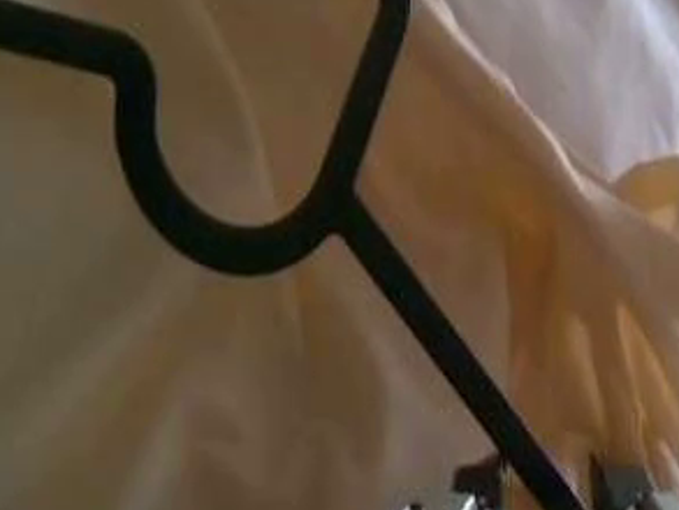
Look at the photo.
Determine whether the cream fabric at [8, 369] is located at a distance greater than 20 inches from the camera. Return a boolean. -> false
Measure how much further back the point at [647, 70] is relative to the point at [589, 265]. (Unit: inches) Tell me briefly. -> The point at [647, 70] sits 8.2 inches further back.
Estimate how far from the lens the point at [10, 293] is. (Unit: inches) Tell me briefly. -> Close to 8.6 inches.
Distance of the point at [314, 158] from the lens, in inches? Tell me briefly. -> About 11.8 inches from the camera.
